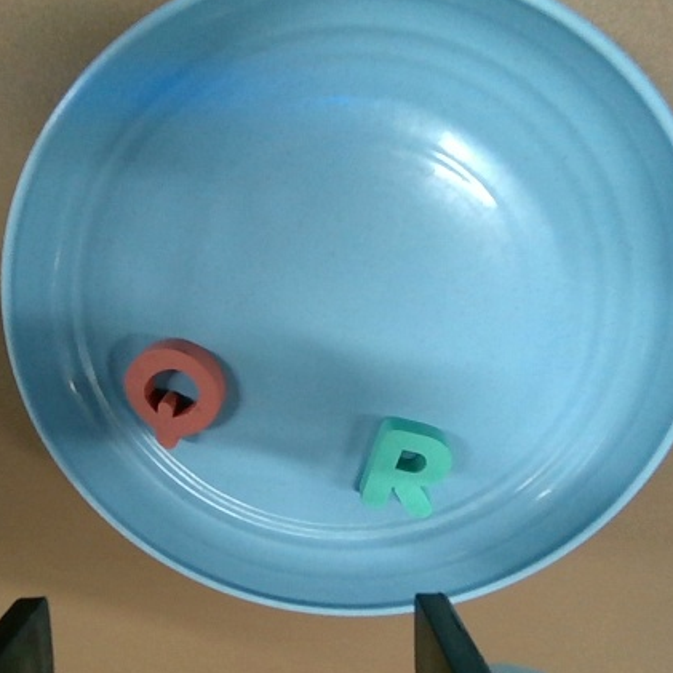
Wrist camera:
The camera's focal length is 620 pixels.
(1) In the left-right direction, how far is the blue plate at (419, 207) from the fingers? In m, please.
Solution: Probably 0.052 metres to the right.
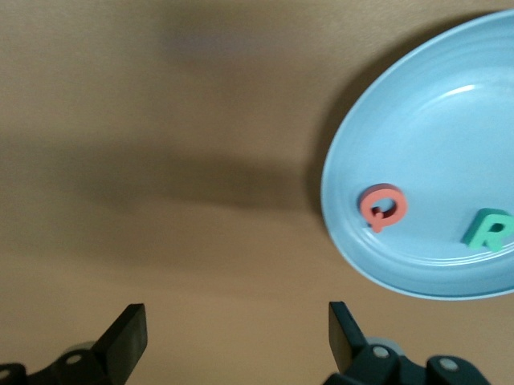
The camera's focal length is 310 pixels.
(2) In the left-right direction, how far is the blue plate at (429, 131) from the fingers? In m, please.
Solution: Probably 0.123 metres to the right.
